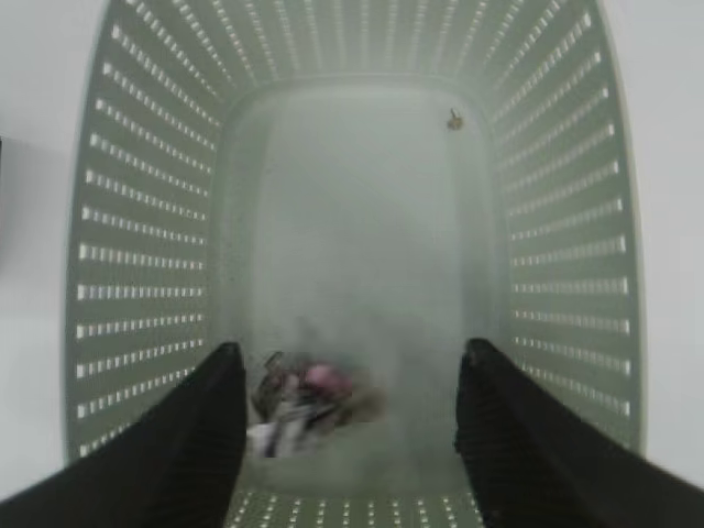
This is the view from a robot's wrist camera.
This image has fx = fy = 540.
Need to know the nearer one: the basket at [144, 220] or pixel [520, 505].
pixel [520, 505]
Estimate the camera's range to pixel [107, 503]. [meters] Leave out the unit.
0.064
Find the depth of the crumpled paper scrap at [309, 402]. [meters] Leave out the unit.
0.217
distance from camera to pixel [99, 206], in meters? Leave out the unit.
0.168
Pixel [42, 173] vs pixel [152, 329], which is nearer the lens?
pixel [152, 329]
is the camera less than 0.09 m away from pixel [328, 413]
nope
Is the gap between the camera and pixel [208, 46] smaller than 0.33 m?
yep
